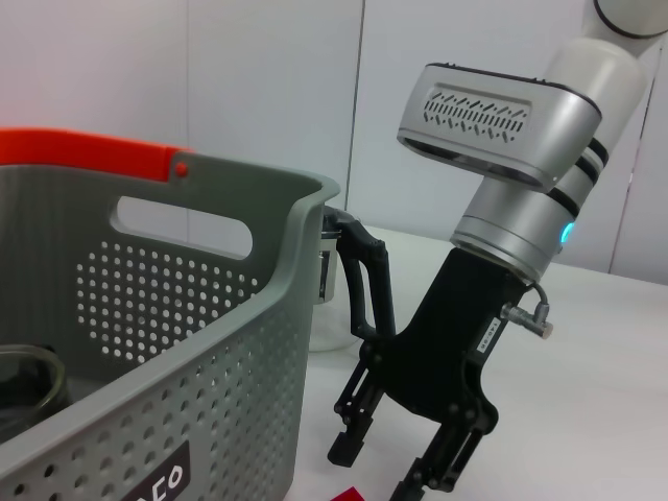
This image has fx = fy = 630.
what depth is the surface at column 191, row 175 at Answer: The surface at column 191, row 175 is at a depth of 40.7 centimetres.
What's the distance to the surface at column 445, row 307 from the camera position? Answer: From the viewpoint of this photo, the surface at column 445, row 307 is 35.8 centimetres away.
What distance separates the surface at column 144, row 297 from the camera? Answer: The camera is separated from the surface at column 144, row 297 by 44.5 centimetres.
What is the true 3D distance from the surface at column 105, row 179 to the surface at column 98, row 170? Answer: The real-world distance between the surface at column 105, row 179 and the surface at column 98, row 170 is approximately 0.7 centimetres.
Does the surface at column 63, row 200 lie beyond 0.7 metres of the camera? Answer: no
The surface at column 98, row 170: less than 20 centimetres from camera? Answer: no
